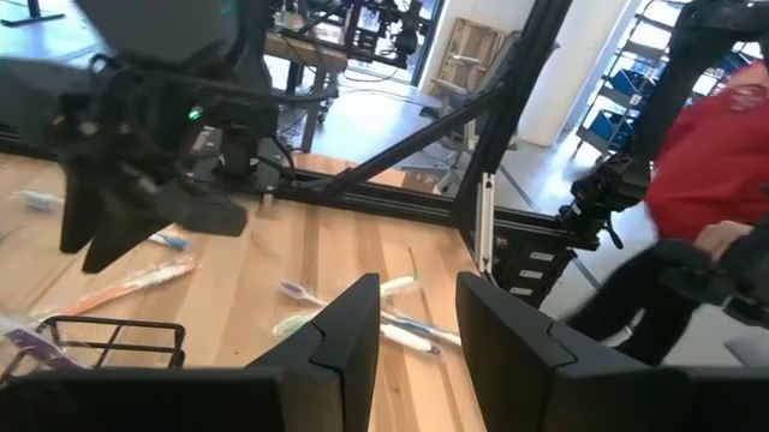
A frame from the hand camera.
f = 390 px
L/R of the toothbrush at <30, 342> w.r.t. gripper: Left.
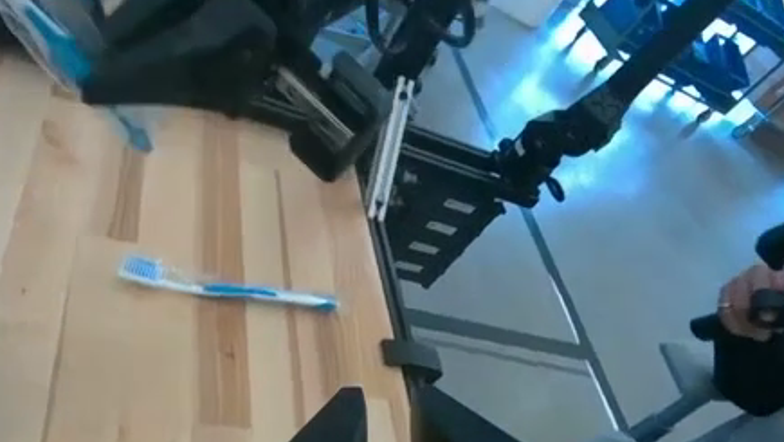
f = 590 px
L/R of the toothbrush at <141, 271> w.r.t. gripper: Left.
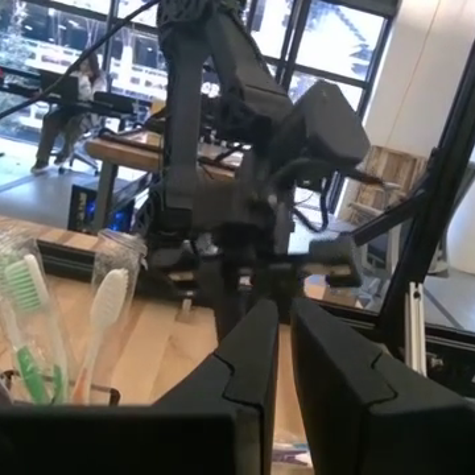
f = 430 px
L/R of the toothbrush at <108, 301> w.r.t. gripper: Left.
